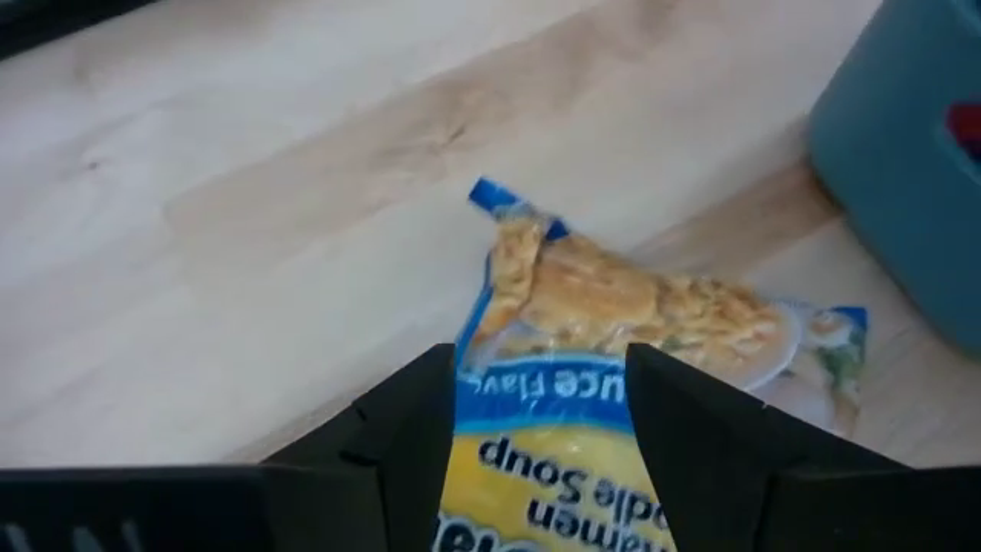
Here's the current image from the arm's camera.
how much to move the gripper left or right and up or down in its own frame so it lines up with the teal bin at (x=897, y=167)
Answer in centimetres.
Right by 11.3 cm, up by 3.7 cm.

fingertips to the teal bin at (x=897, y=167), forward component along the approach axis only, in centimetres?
Approx. 5.8 cm.

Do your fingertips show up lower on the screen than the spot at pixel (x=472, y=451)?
No.

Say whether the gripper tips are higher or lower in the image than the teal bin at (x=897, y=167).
Lower.

